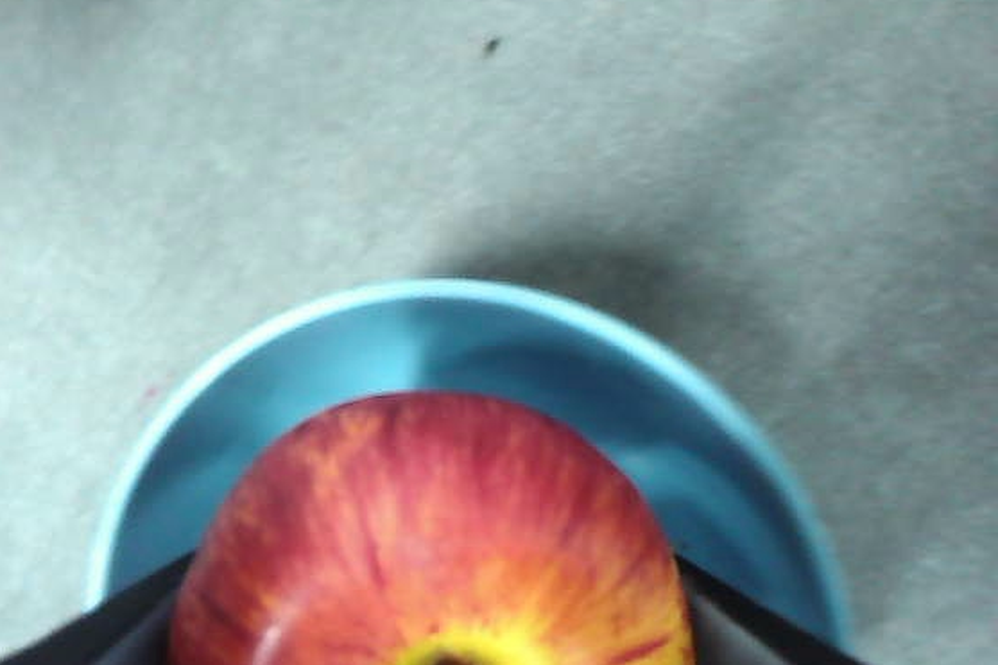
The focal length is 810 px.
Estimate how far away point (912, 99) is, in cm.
15.5
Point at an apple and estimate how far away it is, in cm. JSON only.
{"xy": [430, 595], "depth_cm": 8.9}
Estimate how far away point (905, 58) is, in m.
0.15
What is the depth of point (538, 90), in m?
0.17
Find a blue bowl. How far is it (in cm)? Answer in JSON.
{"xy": [724, 497], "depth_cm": 14.9}
